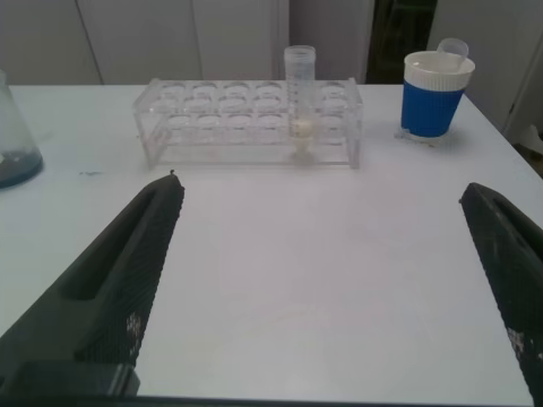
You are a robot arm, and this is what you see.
| the blue-and-white paper cup at (438, 71) width (real) | 6 cm |
| physical length of the blue-and-white paper cup at (438, 71) | 10 cm |
